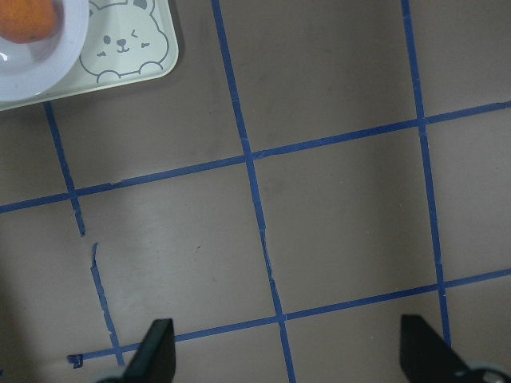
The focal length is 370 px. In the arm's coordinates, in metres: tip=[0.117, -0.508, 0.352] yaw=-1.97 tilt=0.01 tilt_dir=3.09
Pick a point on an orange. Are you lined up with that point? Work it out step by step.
Orange: at (27, 20)
Spot straight below the gripper: (265, 206)
Offset right in the image ~ -0.264 m
Offset up in the image ~ 0.228 m
Image right, in the arm's axes = (cos(yaw), sin(yaw)) = (cos(-1.97), sin(-1.97)) = (-0.389, -0.921)
Image up, in the arm's axes = (-sin(yaw), cos(yaw)) = (0.921, -0.389)
Move = offset right * image right + offset up * image up = -0.264 * (-0.389, -0.921) + 0.228 * (0.921, -0.389) = (0.313, 0.154) m
New position = tip + move = (0.117, -0.508) + (0.313, 0.154) = (0.430, -0.354) m
Distance to move = sqrt(0.313**2 + 0.154**2) = 0.349 m
Lined up (within 0.02 m)? 0.349 >= 0.02, so no
